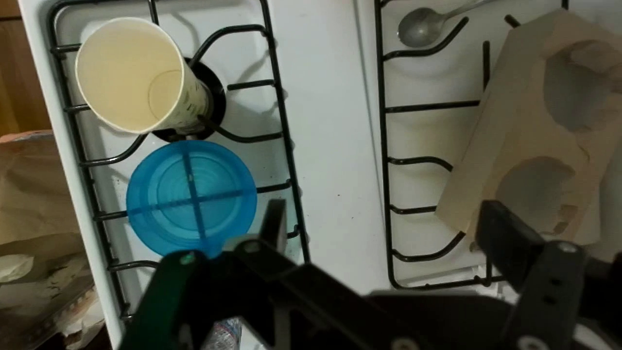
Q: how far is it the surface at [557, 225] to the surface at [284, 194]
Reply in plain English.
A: Approximately 291 millimeters.
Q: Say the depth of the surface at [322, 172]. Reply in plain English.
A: 430 millimeters.
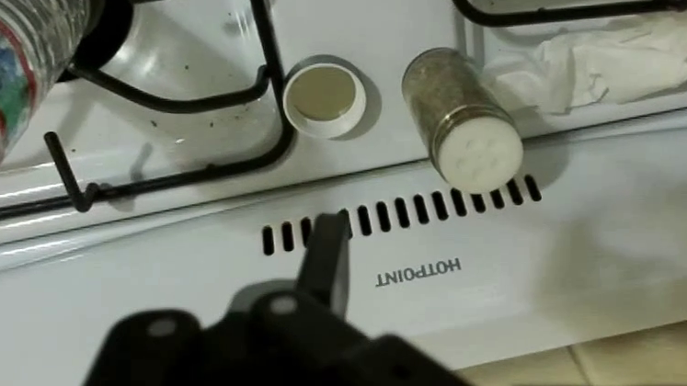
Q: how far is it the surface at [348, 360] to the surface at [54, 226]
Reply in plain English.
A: Approximately 349 millimeters.
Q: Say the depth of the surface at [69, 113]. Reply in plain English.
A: 392 millimeters.
